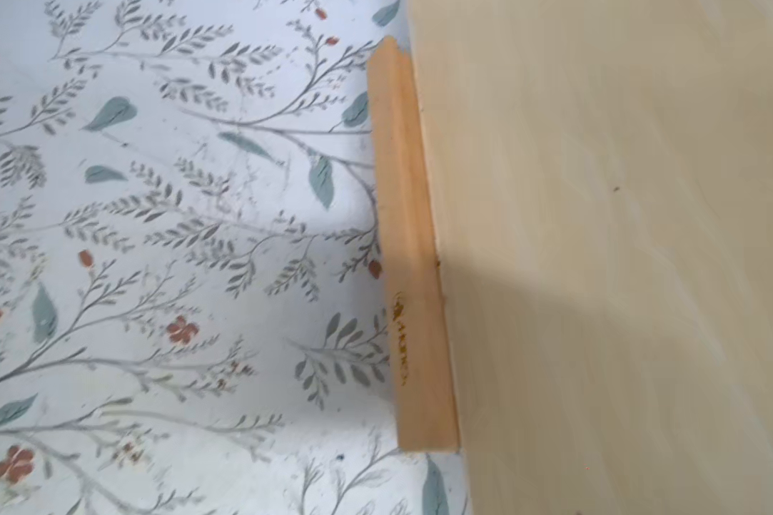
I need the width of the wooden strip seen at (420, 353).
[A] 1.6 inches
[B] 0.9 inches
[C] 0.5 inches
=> [B] 0.9 inches
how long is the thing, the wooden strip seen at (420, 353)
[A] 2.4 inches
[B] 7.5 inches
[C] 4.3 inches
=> [B] 7.5 inches
